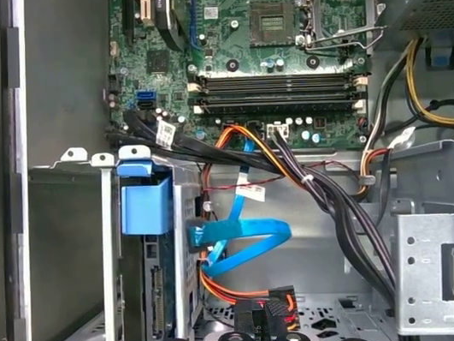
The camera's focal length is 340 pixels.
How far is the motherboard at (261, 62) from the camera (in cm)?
32.0
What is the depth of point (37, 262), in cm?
21.1
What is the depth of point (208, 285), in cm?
24.5
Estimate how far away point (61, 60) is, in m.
0.235
